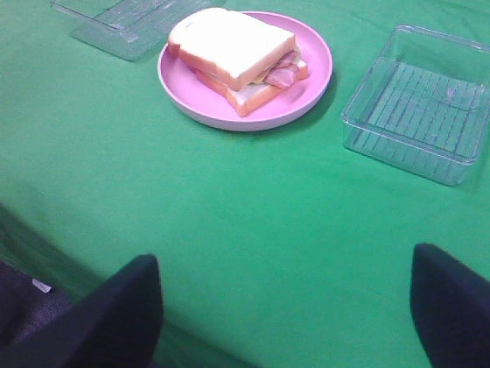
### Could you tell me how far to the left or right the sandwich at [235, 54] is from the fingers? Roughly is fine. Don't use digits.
four centimetres left

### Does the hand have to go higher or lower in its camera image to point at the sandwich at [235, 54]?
up

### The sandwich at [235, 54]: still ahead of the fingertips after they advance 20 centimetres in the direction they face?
yes

